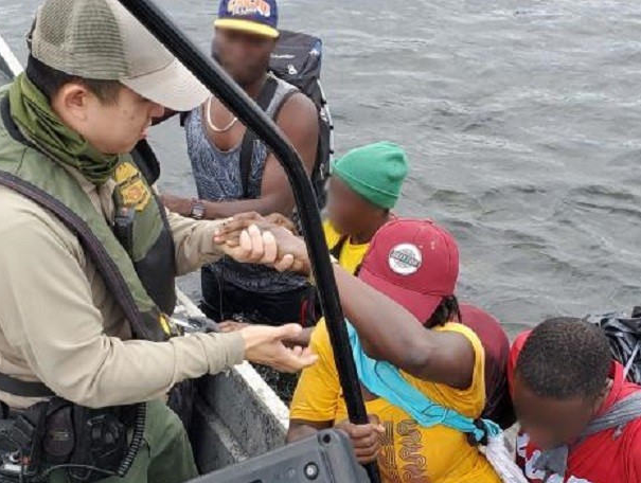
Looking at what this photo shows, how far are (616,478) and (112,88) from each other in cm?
185

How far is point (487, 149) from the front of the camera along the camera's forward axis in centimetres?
949

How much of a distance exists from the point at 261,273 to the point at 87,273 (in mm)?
2100

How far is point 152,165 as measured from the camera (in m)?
3.15

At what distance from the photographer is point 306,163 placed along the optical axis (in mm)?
4198

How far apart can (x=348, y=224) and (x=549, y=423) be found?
147cm

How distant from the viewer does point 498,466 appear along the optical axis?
292cm

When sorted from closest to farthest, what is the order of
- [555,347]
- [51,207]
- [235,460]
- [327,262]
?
[327,262] < [51,207] < [555,347] < [235,460]

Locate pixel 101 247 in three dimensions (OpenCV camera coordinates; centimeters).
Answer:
(-57, 2, 240)

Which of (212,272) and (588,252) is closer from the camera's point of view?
(212,272)

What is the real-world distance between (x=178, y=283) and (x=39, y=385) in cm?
424

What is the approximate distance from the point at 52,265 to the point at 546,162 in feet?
24.8

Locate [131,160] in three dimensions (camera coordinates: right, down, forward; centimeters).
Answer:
(-60, -26, 294)

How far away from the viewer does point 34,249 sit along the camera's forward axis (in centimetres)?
214

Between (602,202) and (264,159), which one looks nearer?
(264,159)

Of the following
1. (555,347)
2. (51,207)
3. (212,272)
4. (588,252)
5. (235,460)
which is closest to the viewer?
(51,207)

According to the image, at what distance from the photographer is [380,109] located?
408 inches

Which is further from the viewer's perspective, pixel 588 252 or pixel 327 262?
pixel 588 252

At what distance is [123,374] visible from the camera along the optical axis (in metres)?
2.29

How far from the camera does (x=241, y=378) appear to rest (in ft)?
12.4

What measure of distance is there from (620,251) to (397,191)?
433 centimetres

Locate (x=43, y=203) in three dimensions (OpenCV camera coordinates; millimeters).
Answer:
(-672, -91, 2244)

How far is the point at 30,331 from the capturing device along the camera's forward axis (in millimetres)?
2171
